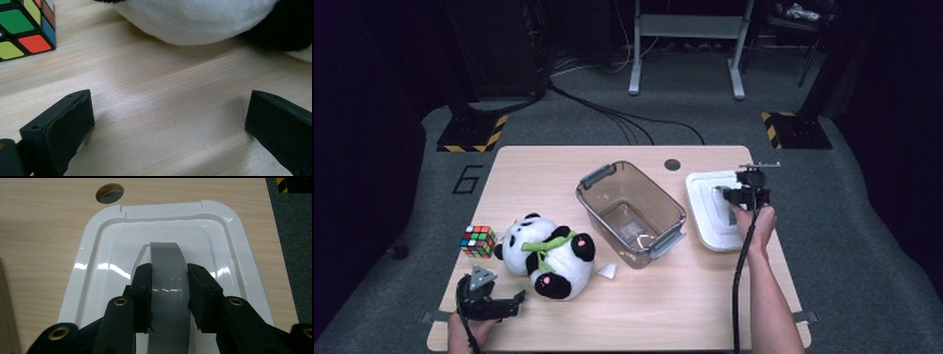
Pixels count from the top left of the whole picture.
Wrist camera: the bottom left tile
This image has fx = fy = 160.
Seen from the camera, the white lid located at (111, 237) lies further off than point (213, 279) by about 14.8 cm.
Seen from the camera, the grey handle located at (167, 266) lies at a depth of 11.1 cm.
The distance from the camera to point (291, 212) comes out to 98.3 cm.
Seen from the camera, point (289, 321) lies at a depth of 16.3 cm.
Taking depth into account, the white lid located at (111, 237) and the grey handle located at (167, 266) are 14.8 cm apart.
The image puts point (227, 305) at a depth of 6.9 cm.
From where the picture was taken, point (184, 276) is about 10.2 cm away.
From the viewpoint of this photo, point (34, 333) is 18.7 cm away.
